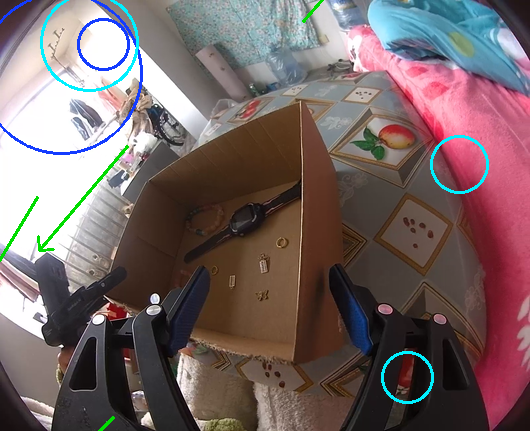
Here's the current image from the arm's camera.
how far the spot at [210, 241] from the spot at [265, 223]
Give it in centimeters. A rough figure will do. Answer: 9 centimeters
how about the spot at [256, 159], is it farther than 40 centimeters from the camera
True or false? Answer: false
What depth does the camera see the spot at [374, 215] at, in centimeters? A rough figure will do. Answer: 19 centimeters
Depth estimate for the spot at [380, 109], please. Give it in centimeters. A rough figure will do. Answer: 26 centimeters
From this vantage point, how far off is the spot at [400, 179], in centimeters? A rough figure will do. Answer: 19 centimeters
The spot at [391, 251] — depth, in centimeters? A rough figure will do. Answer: 16 centimeters
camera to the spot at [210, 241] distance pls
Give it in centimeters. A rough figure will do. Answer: 29 centimeters
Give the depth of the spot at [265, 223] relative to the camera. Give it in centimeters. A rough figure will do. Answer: 26 centimeters
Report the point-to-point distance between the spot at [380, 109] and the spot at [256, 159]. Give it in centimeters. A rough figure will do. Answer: 22 centimeters
